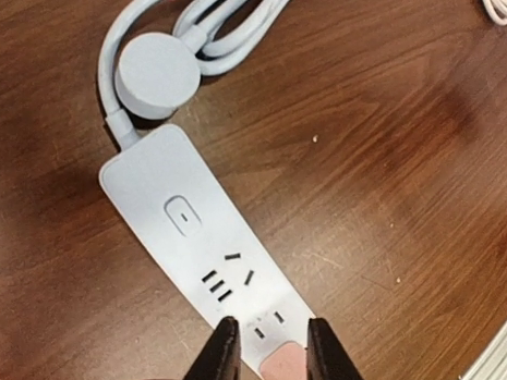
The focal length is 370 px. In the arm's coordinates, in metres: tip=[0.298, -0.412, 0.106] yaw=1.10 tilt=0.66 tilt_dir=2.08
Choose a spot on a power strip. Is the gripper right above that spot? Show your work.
Power strip: at (197, 247)
Going straight down, the gripper lands at: (211, 275)
Offset right in the image ~ -0.005 m
Offset up in the image ~ 0.013 m
Image right, in the arm's axes = (cos(yaw), sin(yaw)) = (cos(1.10), sin(1.10)) = (0.454, 0.891)
Image up, in the arm's axes = (-sin(yaw), cos(yaw)) = (-0.891, 0.454)
Move = offset right * image right + offset up * image up = -0.005 * (0.454, 0.891) + 0.013 * (-0.891, 0.454) = (-0.014, 0.001) m
Goal = tip + move = (0.298, -0.412) + (-0.014, 0.001) = (0.284, -0.411) m
Length of the move = sqrt((-0.014)**2 + 0.001**2) = 0.014 m
Lined up (within 0.02 m)? 0.014 < 0.02, so yes
